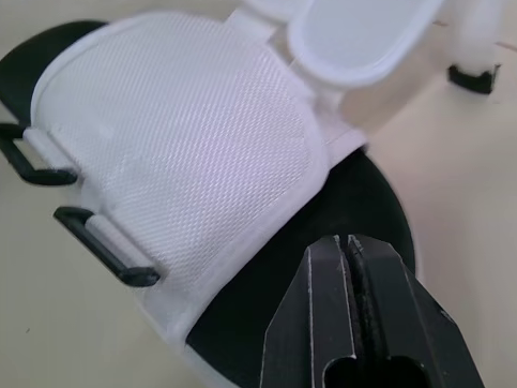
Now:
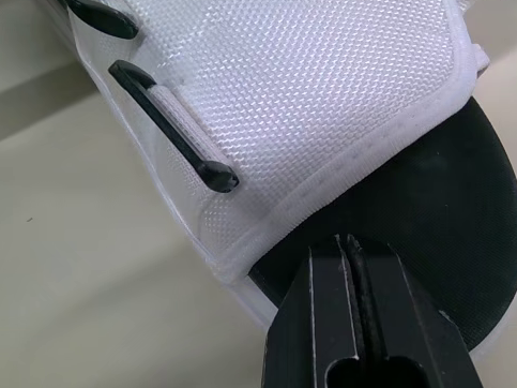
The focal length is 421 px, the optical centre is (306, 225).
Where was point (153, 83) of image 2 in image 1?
[91, 214]
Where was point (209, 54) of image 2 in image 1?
[130, 184]
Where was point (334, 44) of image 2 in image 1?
[216, 160]
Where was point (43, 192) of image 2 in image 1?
[31, 306]
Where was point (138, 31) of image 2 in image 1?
[78, 177]
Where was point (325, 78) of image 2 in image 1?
[214, 189]
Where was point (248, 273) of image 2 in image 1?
[186, 343]
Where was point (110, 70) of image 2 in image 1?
[55, 214]
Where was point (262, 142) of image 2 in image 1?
[175, 243]
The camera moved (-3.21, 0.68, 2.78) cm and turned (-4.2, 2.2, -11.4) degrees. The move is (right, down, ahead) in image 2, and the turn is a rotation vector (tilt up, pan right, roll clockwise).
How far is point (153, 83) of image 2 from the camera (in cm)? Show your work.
Match in image 1: (91, 214)
Lens distortion: small
Without the rotation = (91, 214) rotated by (4.2, -2.2, 11.4) degrees = (78, 137)
Shift in x = 78 − 153 = -75 px
Pixels from centre = 78 − 306 = -228 px
Depth = (focal length × move right − pixels from centre × move ahead) ÷ shift = (421 × (-3.21) − (-228) × 2.78) ÷ (-75) = (-1351.41 − (-633.84)) ÷ (-75) = -717.57 ÷ (-75) = 9.6 cm
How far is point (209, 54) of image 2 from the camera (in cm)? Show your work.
Match in image 1: (130, 184)
Lens distortion: small
Without the rotation = (130, 184) rotated by (4.2, -2.2, 11.4) degrees = (123, 115)
Shift in x = 123 − 209 = -86 px
Pixels from centre = 123 − 306 = -183 px
Depth = (focal length × move right − pixels from centre × move ahead) ÷ shift = (421 × (-3.21) − (-183) × 2.78) ÷ (-86) = (-1351.41 − (-508.74)) ÷ (-86) = -842.67 ÷ (-86) = 9.8 cm
